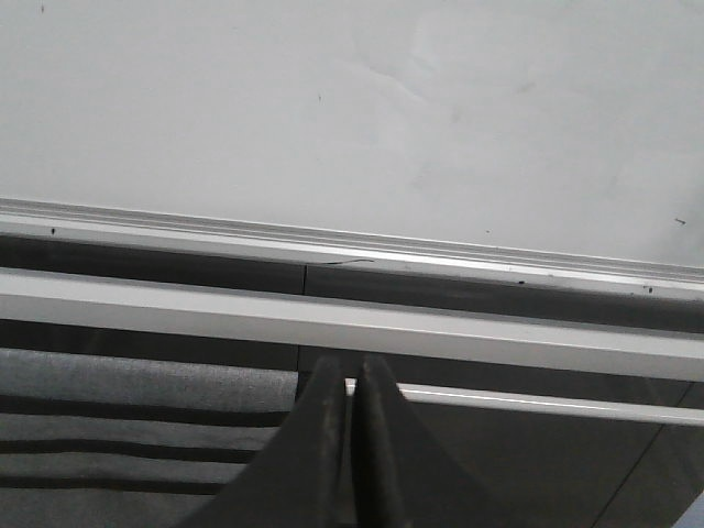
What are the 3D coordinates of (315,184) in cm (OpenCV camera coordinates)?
(-1.7, -2.6, 24.1)

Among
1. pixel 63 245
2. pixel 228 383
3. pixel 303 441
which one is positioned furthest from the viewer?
pixel 228 383

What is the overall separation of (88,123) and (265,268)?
0.101 meters

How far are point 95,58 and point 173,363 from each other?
17.7 centimetres

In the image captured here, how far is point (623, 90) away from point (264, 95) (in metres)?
0.141

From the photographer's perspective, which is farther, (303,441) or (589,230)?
(589,230)

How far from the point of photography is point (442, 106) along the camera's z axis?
21.9cm

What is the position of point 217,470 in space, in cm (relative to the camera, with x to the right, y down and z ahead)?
(-9.0, 15.2, 36.4)

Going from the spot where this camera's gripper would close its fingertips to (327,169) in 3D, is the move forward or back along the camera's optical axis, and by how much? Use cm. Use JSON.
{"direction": "forward", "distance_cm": 12.0}

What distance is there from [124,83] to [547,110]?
0.554 ft

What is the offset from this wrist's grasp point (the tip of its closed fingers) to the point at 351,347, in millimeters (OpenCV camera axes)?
(0, 25, 181)

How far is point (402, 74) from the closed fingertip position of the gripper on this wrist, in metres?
0.139

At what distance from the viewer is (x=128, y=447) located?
1.149 feet

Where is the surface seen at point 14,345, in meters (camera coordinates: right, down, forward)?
(-0.194, 0.060, 0.314)

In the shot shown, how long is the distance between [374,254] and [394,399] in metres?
0.169

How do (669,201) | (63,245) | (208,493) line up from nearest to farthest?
(669,201) → (63,245) → (208,493)

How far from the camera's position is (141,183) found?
0.243 m

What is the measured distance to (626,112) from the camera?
0.720ft

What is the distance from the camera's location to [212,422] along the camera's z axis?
336mm

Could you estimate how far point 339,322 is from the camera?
288mm

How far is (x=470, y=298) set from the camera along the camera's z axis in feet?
0.935

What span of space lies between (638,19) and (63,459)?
15.80 inches

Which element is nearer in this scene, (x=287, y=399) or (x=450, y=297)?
(x=450, y=297)

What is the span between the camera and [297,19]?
0.660 ft

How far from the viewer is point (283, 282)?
283 mm

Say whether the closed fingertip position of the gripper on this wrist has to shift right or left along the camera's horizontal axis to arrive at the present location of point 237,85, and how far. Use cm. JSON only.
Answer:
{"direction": "left", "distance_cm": 4.6}
